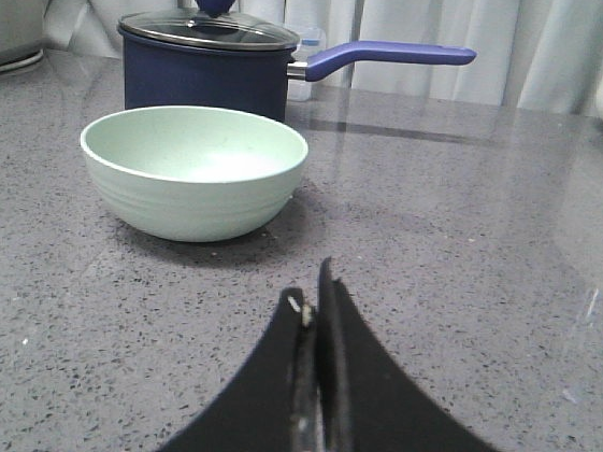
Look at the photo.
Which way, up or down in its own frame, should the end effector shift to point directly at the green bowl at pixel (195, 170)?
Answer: Down
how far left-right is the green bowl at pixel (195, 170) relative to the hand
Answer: Left: 8.5 cm
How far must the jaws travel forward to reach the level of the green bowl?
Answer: Approximately 26.3 cm
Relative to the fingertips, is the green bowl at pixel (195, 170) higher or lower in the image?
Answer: Higher
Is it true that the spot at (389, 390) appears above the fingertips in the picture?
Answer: No
